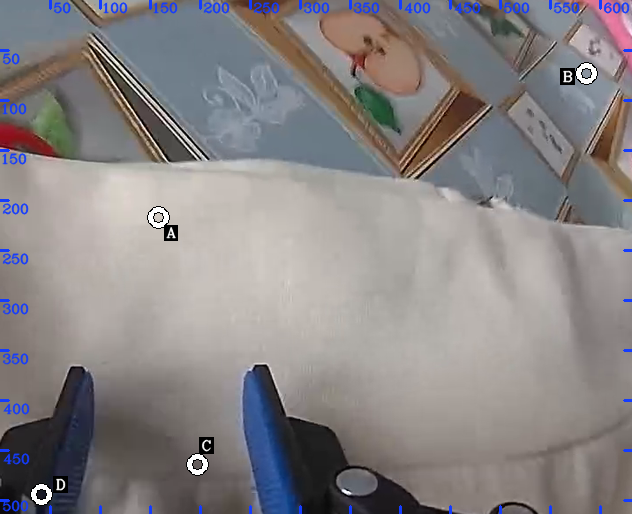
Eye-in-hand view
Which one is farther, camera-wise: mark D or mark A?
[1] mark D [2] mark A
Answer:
[2] mark A
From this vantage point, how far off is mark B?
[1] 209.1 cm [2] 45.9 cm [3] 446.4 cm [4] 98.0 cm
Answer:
[2] 45.9 cm
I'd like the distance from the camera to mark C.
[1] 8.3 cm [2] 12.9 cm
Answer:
[2] 12.9 cm
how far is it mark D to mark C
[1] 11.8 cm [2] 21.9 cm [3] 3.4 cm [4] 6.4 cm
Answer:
[4] 6.4 cm
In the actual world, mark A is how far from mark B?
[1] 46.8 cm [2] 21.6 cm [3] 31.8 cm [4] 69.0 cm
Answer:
[1] 46.8 cm
